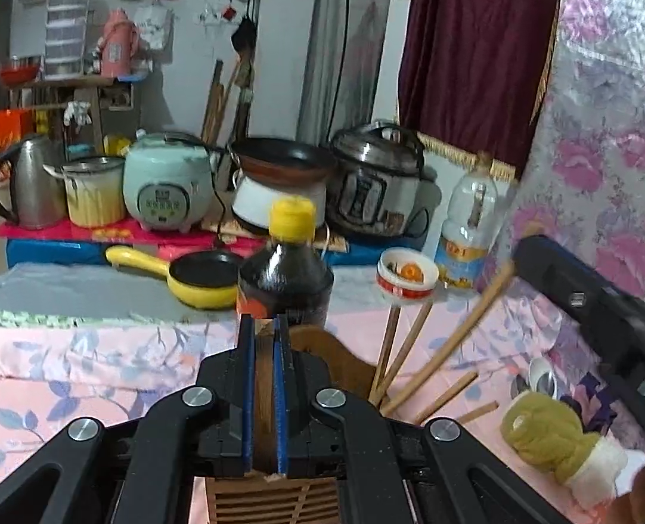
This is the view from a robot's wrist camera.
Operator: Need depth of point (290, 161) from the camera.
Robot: Around 87.2 centimetres
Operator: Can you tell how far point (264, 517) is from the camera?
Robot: Around 24.0 centimetres
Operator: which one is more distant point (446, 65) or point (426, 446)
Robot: Point (446, 65)
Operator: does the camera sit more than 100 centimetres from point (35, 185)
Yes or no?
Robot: No
